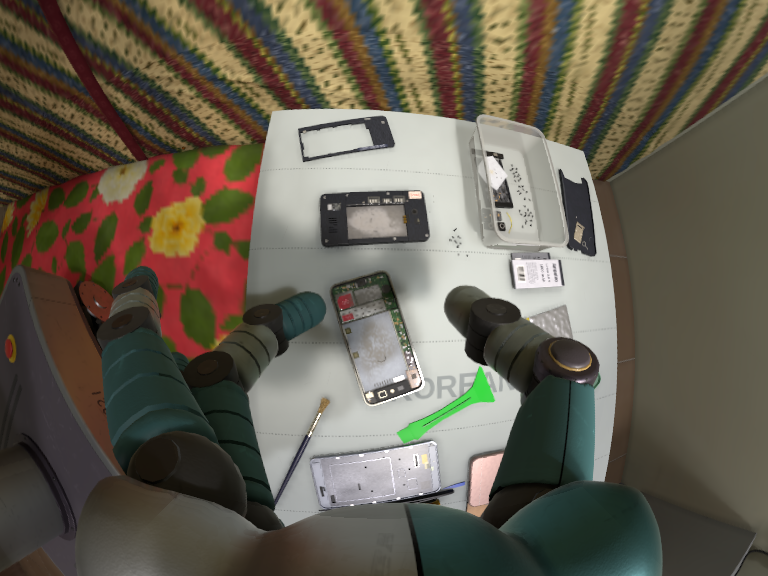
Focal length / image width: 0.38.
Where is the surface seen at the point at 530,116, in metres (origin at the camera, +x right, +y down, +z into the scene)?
(0.310, -0.363, 0.494)

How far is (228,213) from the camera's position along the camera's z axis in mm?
551

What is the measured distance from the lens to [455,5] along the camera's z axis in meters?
0.266

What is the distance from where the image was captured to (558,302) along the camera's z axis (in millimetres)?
333

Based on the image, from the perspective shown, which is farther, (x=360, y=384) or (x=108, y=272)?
(x=108, y=272)

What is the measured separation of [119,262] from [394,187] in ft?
2.187

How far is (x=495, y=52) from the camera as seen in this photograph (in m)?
0.346

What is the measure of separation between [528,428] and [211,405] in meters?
0.124

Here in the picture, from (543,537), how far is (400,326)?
0.862 ft

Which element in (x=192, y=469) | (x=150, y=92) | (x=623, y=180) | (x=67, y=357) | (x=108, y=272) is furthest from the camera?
(x=623, y=180)

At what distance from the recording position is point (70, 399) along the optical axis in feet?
0.679

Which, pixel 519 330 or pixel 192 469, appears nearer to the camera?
pixel 192 469

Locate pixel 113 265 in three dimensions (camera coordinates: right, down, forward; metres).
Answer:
(-0.652, -0.054, 0.494)

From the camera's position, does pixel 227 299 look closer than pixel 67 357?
No

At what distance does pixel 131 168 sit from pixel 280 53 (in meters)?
0.550

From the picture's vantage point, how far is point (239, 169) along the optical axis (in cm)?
56.9

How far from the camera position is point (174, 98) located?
388mm

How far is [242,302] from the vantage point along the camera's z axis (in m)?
0.527

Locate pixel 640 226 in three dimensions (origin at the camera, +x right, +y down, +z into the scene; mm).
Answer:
(741, -178, 608)

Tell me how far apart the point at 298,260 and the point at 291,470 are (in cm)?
22.7

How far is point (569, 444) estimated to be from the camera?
0.076 m

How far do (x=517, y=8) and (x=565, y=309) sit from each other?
1.428 feet

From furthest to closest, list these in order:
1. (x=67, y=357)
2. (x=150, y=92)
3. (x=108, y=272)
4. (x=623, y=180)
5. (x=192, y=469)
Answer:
(x=623, y=180)
(x=108, y=272)
(x=150, y=92)
(x=67, y=357)
(x=192, y=469)
